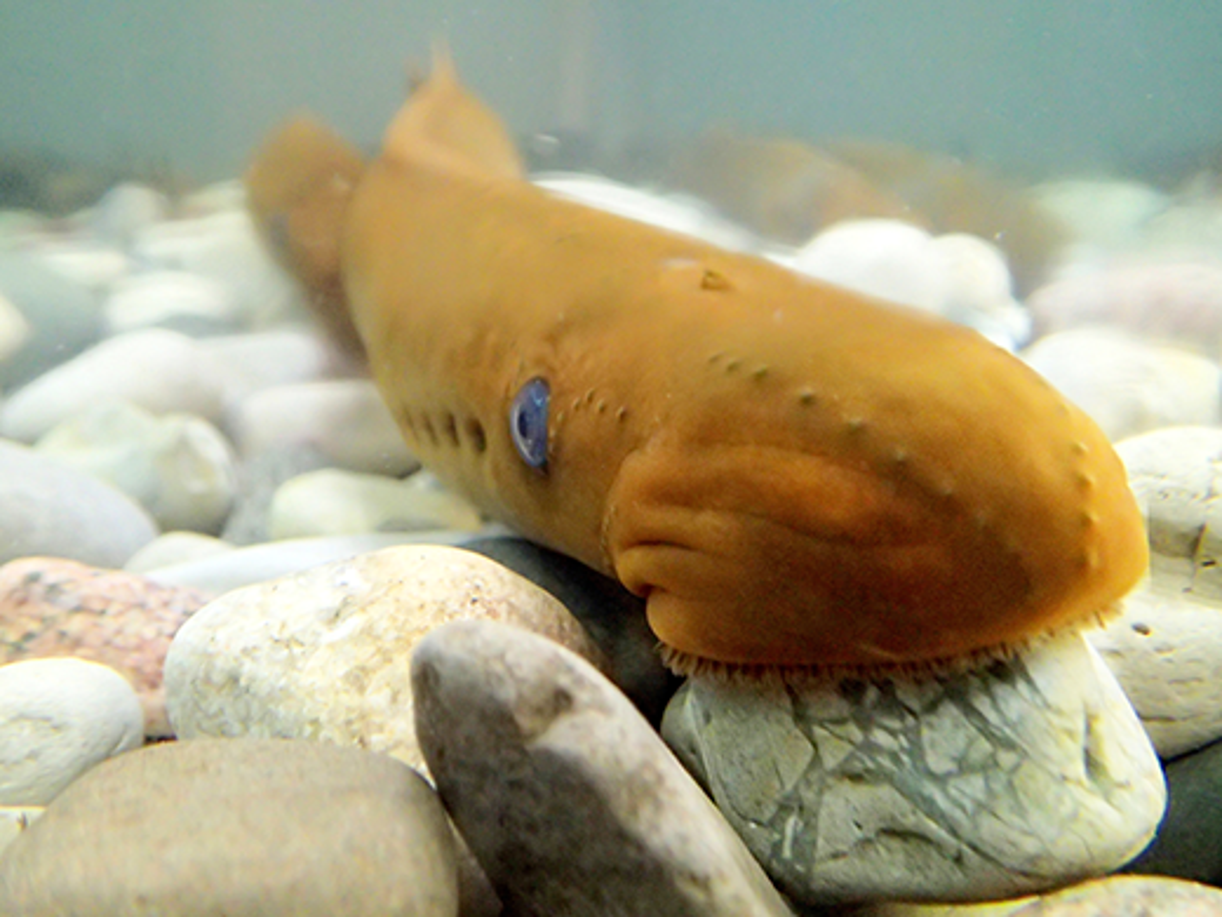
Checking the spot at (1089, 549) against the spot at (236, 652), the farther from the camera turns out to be the spot at (236, 652).
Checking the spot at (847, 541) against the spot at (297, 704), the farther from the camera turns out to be the spot at (297, 704).
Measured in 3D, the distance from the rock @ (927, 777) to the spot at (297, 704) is 6.1 centimetres.
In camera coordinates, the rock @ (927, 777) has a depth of 11.1 centimetres.
